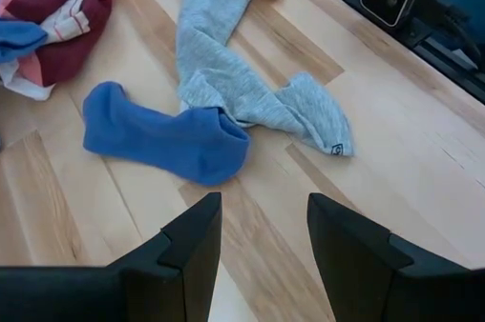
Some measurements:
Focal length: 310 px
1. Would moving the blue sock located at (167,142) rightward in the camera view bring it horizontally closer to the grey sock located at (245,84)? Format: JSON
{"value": "yes"}
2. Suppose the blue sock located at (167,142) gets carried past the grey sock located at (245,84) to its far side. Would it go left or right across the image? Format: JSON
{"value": "right"}
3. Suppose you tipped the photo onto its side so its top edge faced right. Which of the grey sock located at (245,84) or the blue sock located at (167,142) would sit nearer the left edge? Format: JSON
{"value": "the blue sock"}
